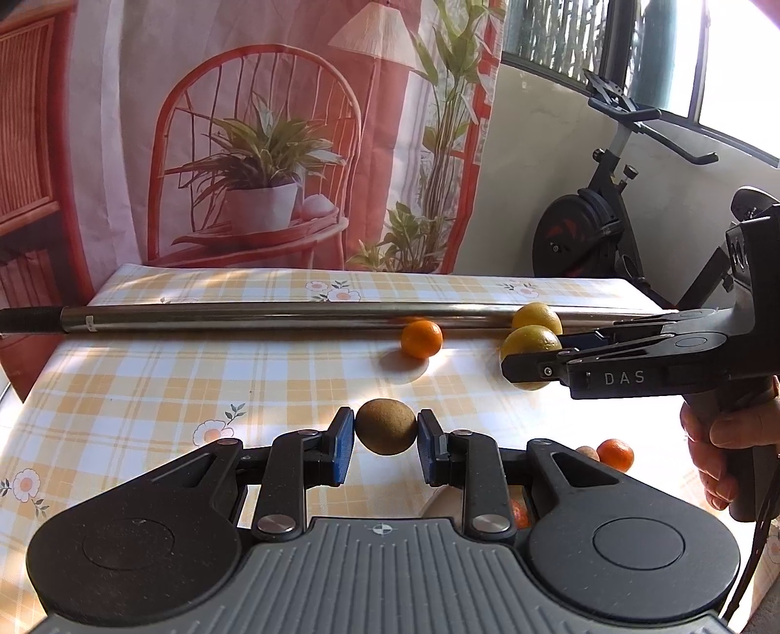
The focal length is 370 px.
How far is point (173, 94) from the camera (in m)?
0.37
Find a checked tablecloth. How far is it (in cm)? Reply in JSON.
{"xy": [146, 390], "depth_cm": 25.4}
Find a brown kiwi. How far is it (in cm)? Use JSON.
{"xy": [386, 427], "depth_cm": 14.2}
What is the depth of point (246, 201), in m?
0.56
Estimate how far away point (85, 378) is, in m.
0.25
